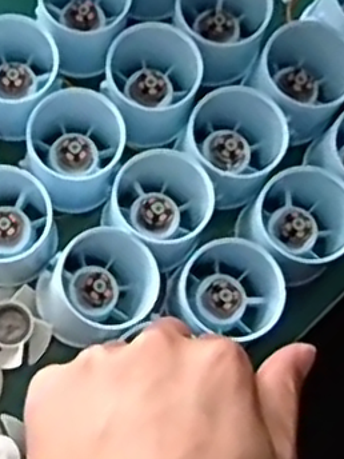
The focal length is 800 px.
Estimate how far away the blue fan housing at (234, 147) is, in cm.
43.7
